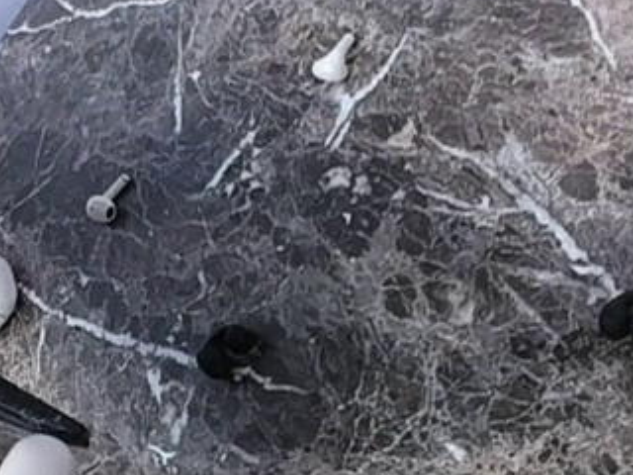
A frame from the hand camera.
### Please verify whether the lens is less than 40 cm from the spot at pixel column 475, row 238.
yes

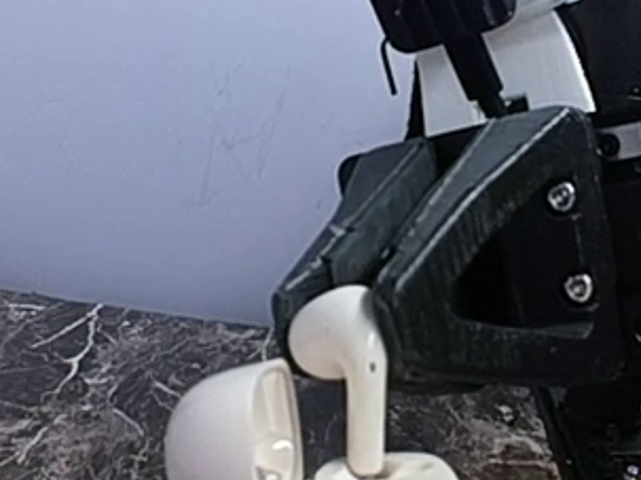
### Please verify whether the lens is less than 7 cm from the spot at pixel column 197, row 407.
no

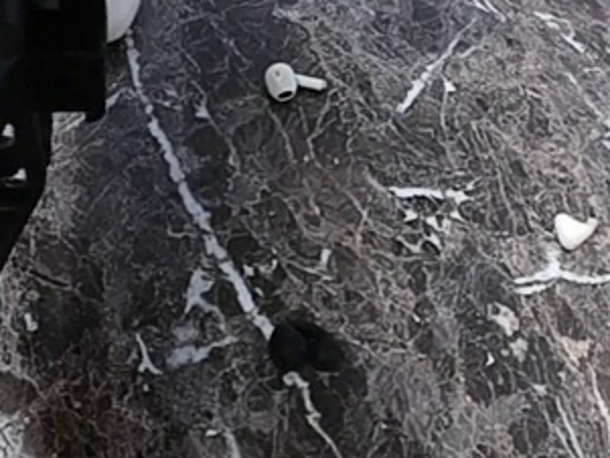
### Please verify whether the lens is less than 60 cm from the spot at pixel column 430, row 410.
yes

